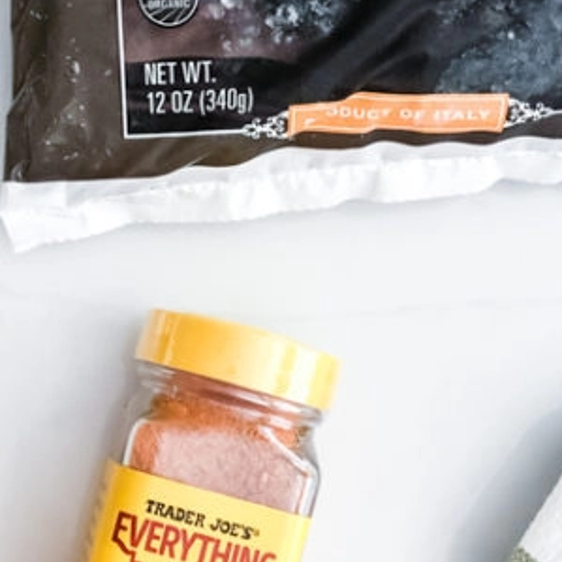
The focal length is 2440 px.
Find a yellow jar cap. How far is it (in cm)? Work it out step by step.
Pixel: (239, 356)
Edges: (143, 331), (335, 382)
Size in pixels = √((335 − 143)² + (382 − 331)²) = 199 px
True size ≈ 4.3 cm
Distance from the camera = focal length × true size ÷ size in pixels = 2440 × 4.3 ÷ 199 = 52.7 cm
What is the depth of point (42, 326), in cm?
57.0
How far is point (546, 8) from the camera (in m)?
0.56
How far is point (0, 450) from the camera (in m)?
0.57
